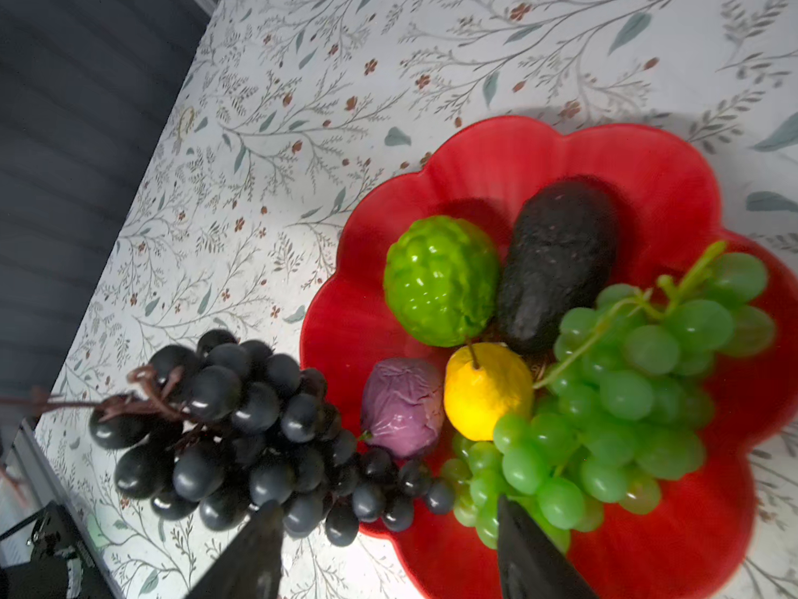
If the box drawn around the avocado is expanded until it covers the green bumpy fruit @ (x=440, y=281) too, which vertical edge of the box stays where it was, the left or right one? right
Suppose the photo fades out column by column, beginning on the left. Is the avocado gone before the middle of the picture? no
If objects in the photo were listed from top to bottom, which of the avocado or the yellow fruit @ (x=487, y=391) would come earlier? the avocado
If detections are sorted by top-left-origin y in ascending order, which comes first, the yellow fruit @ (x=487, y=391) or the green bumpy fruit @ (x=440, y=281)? the green bumpy fruit
